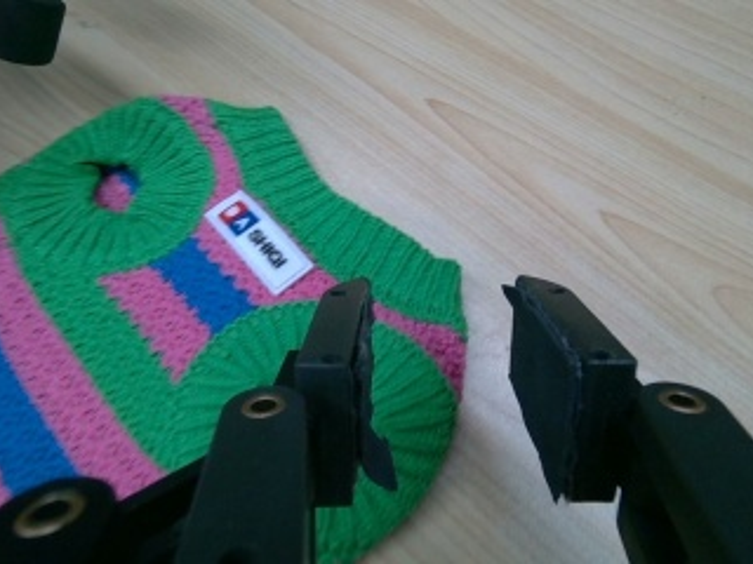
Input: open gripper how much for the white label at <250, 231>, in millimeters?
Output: 15 millimeters
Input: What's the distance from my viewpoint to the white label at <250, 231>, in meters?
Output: 0.154 meters
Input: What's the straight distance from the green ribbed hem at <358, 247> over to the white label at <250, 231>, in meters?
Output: 0.033 meters
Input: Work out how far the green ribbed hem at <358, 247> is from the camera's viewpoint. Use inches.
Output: 5.9 inches
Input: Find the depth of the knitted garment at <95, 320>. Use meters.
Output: 0.143 meters
